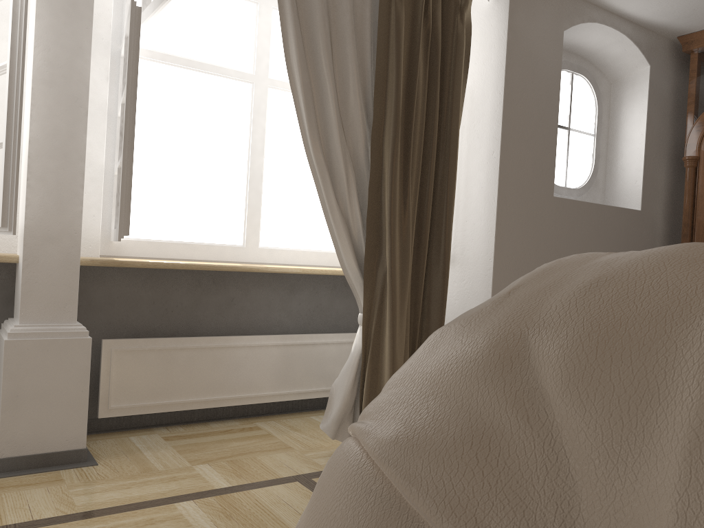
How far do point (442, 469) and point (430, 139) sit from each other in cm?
257

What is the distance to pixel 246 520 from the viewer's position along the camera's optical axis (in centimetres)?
197

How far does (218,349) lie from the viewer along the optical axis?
3.00 metres

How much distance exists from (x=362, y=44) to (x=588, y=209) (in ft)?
5.09

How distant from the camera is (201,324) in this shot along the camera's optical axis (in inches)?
121

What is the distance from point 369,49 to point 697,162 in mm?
2163

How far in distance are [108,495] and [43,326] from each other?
684 mm

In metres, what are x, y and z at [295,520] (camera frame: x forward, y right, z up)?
(1.99, -0.18, -0.84)

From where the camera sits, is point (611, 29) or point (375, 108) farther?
point (611, 29)

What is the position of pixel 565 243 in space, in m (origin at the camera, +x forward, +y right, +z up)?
(3.22, 1.13, 0.11)

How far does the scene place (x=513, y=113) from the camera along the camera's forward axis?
9.71 feet

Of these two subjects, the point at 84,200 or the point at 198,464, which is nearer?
the point at 198,464

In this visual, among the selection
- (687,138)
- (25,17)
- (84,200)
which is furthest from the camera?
(687,138)

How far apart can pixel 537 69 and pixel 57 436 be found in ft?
8.92

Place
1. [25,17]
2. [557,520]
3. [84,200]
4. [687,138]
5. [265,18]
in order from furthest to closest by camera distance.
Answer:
1. [687,138]
2. [265,18]
3. [84,200]
4. [25,17]
5. [557,520]

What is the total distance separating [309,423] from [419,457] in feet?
9.42

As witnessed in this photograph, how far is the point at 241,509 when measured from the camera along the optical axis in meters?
2.05

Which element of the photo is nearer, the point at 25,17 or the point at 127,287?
the point at 25,17

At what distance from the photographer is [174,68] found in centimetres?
308

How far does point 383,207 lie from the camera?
105 inches

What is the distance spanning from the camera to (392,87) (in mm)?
2636

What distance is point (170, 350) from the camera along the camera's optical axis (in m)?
2.87

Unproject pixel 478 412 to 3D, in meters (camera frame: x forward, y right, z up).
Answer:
(0.39, 0.08, -0.09)
